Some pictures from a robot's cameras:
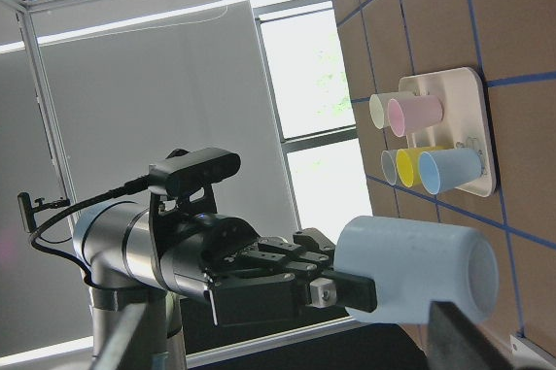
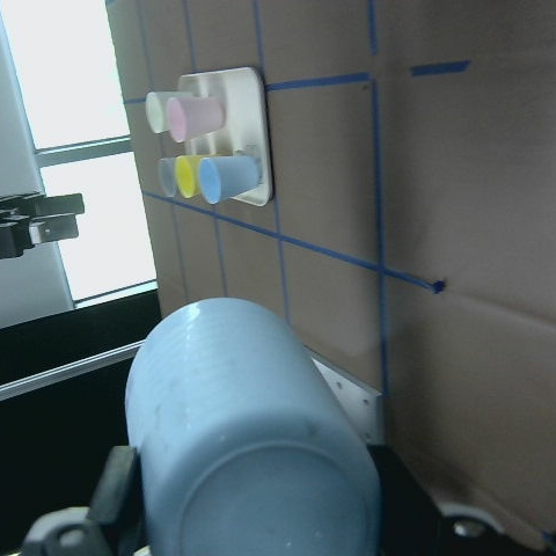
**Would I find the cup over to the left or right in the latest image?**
left

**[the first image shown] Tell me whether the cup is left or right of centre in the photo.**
right

